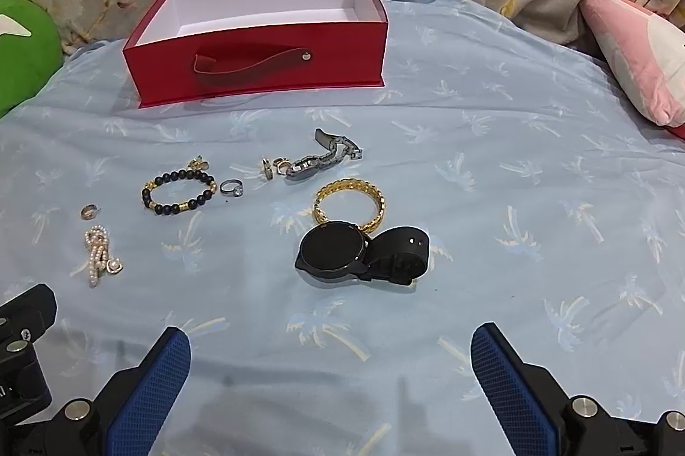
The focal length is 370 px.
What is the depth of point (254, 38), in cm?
38.2
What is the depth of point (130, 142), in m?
0.37
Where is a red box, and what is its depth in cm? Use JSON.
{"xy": [291, 26], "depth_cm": 37.4}
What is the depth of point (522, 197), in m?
0.32
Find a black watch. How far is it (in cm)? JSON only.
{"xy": [334, 251], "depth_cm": 25.1}
